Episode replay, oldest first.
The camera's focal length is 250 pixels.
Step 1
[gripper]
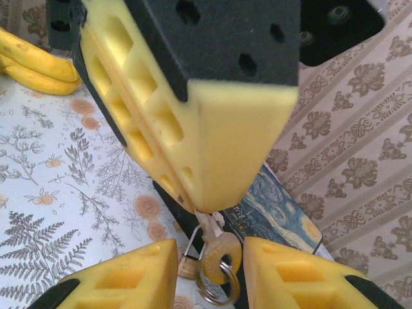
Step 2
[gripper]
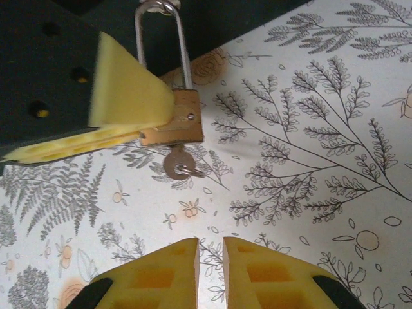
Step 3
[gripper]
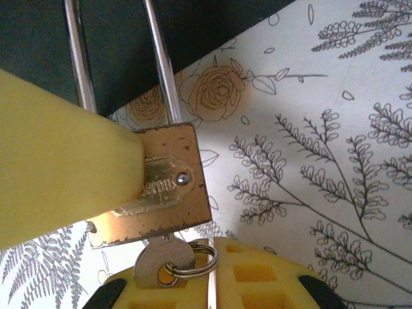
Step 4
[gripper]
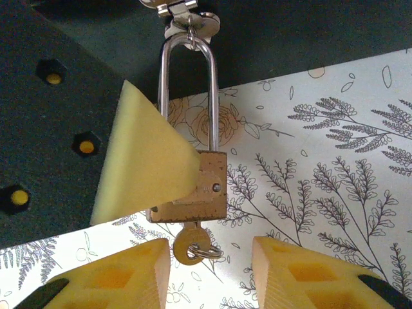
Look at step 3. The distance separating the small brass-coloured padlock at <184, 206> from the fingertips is 4.2 centimeters.
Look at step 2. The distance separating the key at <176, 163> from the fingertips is 4.3 centimeters.
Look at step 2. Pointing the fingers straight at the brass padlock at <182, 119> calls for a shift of 1.3 centimeters left and 3.7 centimeters up.
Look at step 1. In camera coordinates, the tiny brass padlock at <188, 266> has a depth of 32.4 centimeters.
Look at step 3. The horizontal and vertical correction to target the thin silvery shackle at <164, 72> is 1.2 centimeters left and 6.4 centimeters up.
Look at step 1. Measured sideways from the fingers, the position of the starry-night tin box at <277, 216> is 10.7 centimeters right.
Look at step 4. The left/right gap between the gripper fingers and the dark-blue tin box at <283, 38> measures 3.4 centimeters right.
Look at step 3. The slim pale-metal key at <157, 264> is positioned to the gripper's left.
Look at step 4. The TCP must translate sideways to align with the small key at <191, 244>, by 0.7 centimeters left.
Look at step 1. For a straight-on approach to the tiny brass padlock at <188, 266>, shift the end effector 2.4 centimeters left and 19.6 centimeters down.
